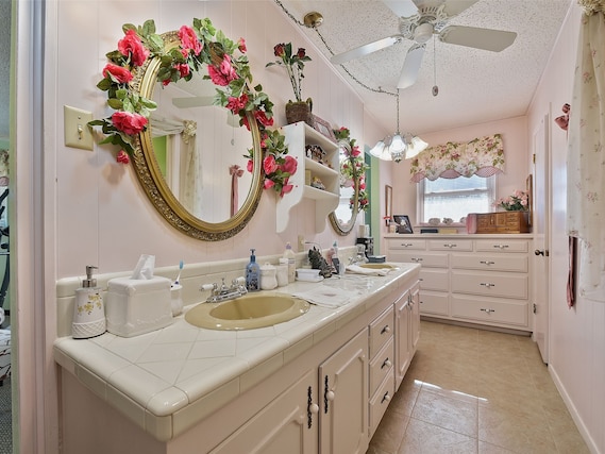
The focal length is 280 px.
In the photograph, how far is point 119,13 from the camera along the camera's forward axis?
95cm

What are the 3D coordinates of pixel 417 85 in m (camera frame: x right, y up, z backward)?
(1.09, 1.35, -2.68)

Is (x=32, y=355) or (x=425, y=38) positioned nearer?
(x=32, y=355)

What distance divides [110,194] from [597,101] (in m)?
1.94

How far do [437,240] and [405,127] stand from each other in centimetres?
159

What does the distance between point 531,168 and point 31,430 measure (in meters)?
4.20

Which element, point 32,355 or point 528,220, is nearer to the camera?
point 32,355

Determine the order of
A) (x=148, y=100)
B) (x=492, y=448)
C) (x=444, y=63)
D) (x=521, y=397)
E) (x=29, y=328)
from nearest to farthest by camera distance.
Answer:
1. (x=29, y=328)
2. (x=148, y=100)
3. (x=492, y=448)
4. (x=521, y=397)
5. (x=444, y=63)

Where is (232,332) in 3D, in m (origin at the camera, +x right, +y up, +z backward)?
(-0.20, -0.30, -0.80)

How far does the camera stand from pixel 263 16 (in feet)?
5.32

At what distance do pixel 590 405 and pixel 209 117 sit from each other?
2.39 metres

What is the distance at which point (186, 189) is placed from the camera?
114 centimetres

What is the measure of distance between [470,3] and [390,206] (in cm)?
287

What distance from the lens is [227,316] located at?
3.66 ft

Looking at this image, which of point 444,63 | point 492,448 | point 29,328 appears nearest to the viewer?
point 29,328

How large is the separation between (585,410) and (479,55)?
2.46m

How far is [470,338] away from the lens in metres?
2.92

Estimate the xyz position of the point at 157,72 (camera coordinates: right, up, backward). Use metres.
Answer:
(-0.54, 0.57, -1.03)

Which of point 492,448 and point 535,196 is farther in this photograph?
point 535,196

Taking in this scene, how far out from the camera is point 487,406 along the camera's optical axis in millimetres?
1803

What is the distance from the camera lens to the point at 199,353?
664 millimetres

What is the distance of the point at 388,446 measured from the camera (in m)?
1.48

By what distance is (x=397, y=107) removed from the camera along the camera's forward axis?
3.18 meters
